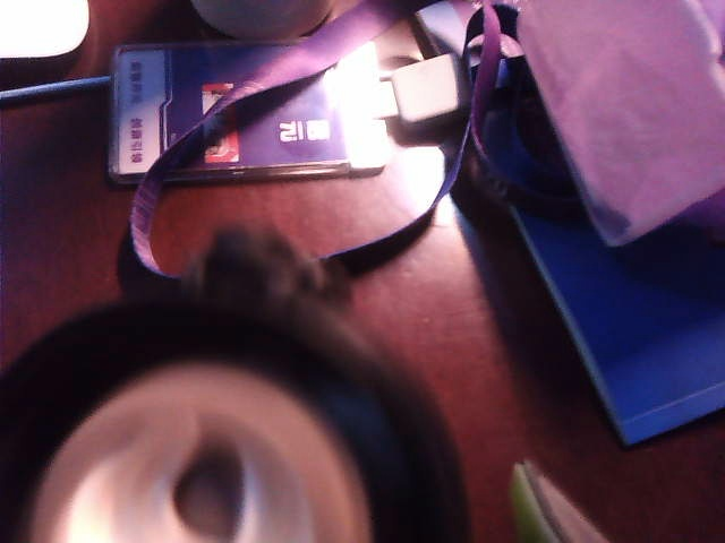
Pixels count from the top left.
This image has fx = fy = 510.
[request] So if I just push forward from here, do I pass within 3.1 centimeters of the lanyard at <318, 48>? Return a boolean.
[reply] False
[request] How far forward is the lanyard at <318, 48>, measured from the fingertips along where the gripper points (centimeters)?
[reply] 16.6 centimeters
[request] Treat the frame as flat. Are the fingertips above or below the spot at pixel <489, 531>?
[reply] Above
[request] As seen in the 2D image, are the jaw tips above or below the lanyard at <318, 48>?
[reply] Below
